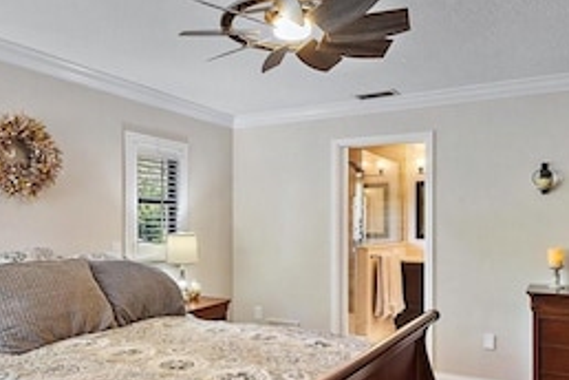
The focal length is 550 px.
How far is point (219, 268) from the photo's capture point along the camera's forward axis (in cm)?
540

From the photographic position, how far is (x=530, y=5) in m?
2.95

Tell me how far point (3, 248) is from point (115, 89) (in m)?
1.47

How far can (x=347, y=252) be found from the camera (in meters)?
5.12

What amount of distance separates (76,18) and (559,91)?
3.40 metres

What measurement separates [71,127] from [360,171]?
415 cm

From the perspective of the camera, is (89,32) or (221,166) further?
(221,166)

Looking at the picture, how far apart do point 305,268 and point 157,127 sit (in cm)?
188

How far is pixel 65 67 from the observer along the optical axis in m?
3.78

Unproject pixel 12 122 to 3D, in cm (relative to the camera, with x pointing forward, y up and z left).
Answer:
(344, 41, 171)

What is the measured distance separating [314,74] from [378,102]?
939mm

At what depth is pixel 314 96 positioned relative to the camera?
476 cm

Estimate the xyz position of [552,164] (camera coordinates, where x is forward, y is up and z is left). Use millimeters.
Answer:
(4267, 168, -1998)

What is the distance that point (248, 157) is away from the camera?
5539 millimetres

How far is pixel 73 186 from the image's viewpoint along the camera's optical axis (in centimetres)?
384

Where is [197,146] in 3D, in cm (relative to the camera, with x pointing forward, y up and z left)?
(513, 37, 82)

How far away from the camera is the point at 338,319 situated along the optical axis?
16.6 ft

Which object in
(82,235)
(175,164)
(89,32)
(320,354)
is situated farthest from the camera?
(175,164)

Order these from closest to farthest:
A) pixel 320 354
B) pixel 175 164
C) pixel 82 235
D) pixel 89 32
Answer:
pixel 320 354, pixel 89 32, pixel 82 235, pixel 175 164

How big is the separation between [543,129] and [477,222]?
0.84m

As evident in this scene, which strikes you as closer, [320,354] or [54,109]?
[320,354]

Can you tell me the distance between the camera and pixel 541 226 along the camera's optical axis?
4280 mm

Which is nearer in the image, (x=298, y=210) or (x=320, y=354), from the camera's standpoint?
(x=320, y=354)
